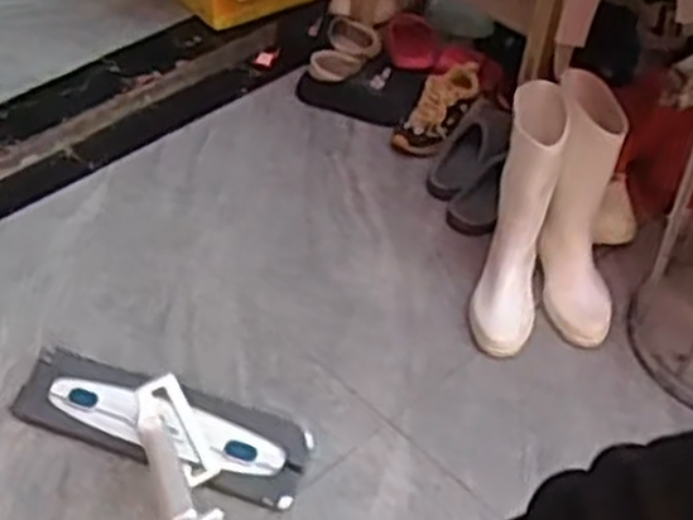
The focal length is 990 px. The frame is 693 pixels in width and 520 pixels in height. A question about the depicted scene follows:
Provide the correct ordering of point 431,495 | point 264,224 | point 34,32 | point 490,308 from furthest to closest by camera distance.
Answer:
1. point 34,32
2. point 264,224
3. point 490,308
4. point 431,495

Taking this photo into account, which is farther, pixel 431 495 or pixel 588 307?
pixel 588 307

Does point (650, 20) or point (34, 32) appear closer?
point (650, 20)

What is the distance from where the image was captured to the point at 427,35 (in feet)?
7.55

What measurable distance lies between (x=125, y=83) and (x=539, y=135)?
94.7 cm

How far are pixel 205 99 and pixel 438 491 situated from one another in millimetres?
1054

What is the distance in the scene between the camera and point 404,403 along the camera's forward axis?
1538 millimetres

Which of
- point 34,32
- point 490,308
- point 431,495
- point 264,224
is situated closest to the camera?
point 431,495

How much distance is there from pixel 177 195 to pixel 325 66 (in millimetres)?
467

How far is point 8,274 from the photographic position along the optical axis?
65.22 inches

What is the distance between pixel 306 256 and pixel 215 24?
72.6cm

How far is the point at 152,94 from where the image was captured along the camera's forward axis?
6.851 feet

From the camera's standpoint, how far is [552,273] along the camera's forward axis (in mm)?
1692

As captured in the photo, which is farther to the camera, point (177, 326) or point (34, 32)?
point (34, 32)

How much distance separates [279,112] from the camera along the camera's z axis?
6.870 ft

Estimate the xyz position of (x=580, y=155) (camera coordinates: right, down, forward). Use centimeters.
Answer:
(34.2, -15.6, 150.3)

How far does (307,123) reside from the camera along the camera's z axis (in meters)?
2.07

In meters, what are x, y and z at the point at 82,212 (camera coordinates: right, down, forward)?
(-0.490, -0.087, 1.789)

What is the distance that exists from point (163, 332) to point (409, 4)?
42.19 inches

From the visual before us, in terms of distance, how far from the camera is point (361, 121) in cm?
205.7

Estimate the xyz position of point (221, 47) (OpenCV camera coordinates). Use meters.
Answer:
(-0.280, -0.479, 2.181)

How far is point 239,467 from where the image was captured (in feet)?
4.65

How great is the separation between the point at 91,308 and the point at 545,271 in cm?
76.7
